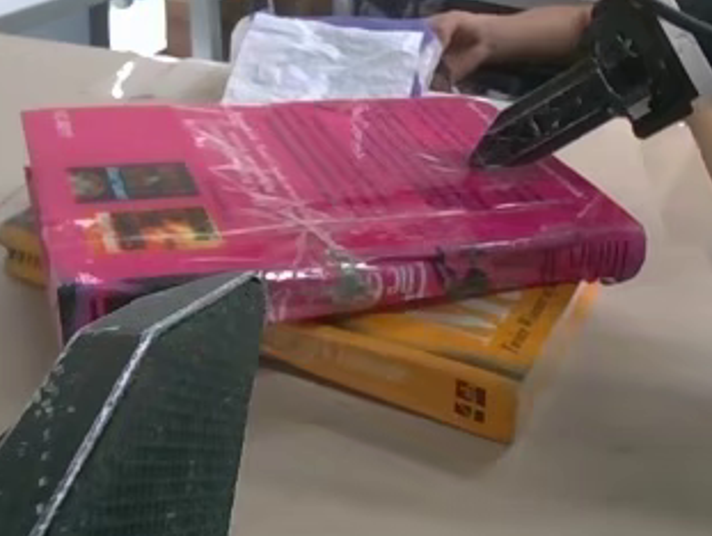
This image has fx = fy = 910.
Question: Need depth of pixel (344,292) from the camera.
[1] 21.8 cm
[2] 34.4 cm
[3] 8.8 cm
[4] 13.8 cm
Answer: 2

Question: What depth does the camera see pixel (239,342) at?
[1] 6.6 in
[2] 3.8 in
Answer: 2

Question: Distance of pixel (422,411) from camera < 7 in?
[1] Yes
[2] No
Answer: 2

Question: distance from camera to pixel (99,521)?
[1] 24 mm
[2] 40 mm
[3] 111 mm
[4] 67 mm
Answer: 4

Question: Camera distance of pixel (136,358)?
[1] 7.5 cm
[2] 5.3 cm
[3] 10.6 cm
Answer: 1

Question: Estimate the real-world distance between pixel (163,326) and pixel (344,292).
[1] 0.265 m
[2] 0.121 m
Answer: 1

